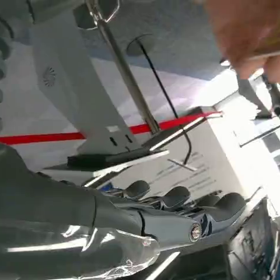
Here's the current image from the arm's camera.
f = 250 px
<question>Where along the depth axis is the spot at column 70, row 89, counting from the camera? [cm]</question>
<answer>It's 114.7 cm away.</answer>
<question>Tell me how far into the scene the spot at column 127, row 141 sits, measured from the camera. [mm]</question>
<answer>Close to 1155 mm.</answer>
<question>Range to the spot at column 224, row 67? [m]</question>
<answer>About 4.017 m.</answer>
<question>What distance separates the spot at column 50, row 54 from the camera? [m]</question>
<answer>That's 1.218 m.</answer>
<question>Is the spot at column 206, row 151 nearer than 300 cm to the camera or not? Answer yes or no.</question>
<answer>No.</answer>
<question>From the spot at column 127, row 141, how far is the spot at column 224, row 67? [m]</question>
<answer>Just about 3.418 m.</answer>
